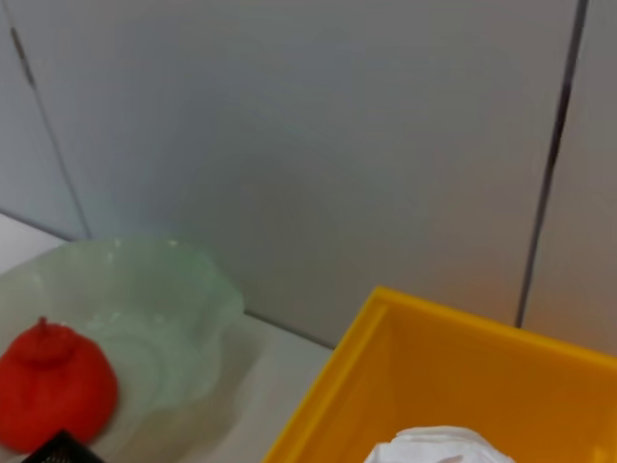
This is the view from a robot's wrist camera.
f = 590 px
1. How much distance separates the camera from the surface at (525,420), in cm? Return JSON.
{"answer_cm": 33}
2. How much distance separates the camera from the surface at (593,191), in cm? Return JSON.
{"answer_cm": 28}
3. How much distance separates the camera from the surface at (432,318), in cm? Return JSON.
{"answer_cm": 33}
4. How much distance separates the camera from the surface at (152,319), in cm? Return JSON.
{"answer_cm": 48}
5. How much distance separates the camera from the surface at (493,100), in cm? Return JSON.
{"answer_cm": 28}
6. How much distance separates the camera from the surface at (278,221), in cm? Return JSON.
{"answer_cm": 41}
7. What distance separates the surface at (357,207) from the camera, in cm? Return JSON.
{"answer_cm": 37}
